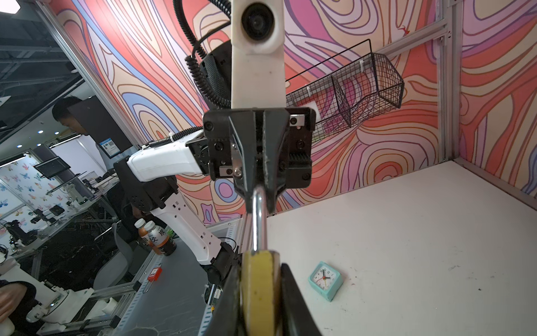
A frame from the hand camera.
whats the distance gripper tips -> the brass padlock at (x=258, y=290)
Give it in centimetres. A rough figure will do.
3
